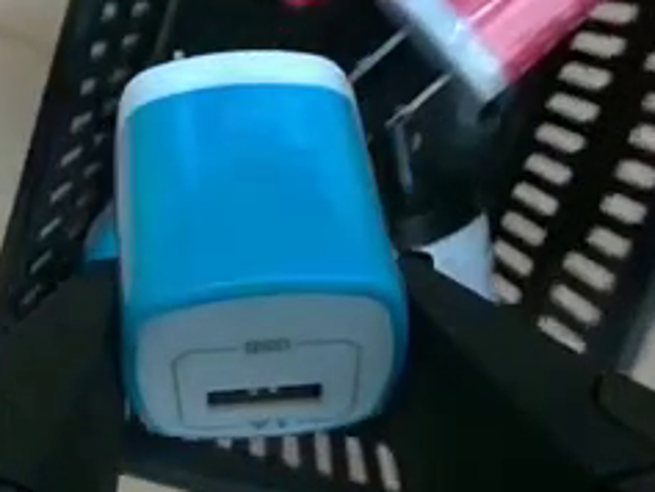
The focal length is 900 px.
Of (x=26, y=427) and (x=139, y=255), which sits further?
(x=139, y=255)

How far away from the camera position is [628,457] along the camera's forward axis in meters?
0.067

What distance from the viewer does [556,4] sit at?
177mm

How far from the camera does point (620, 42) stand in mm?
189

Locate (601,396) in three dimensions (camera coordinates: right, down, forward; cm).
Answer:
(2.1, 1.1, 7.6)

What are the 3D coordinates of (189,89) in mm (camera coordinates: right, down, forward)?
(-16, -18, 100)

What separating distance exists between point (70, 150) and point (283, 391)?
7.7 cm

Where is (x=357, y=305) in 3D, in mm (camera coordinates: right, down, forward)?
(3, 6, 91)

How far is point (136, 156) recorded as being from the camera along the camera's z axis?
100 millimetres

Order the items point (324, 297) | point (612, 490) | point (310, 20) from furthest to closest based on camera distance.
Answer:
point (310, 20)
point (324, 297)
point (612, 490)

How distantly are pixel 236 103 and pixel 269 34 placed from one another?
104 millimetres

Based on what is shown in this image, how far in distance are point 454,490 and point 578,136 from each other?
12.4cm

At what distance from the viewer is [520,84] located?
0.208 metres

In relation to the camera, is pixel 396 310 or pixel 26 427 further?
pixel 396 310

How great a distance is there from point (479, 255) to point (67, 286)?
0.430 ft

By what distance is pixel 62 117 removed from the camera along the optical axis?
0.483ft

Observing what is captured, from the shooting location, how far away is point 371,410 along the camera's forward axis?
0.338 ft

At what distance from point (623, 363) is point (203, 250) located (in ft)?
0.360

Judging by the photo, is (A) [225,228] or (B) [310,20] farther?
(B) [310,20]

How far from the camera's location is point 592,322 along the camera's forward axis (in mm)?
182

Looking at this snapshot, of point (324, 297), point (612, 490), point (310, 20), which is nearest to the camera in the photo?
point (612, 490)

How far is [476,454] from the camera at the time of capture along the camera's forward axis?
3.22 inches

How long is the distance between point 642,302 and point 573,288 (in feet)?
0.060
